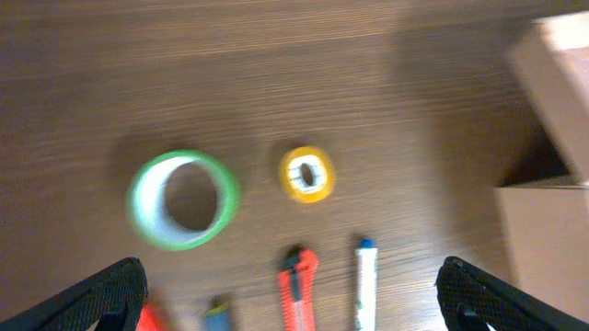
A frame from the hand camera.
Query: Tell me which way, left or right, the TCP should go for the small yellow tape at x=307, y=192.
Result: Right.
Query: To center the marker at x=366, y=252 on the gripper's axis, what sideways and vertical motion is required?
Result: 75 mm to the right; 145 mm down.
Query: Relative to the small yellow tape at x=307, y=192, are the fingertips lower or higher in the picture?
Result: Lower.
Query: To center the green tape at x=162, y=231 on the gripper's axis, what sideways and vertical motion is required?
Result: 126 mm to the left; 109 mm down.
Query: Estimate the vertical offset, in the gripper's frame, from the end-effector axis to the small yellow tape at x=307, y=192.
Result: 87 mm down.
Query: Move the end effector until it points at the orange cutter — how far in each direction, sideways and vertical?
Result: 3 mm to the right; 165 mm down.
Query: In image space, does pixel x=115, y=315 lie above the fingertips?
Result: No.
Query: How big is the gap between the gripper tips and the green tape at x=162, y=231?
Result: Approx. 229 mm.
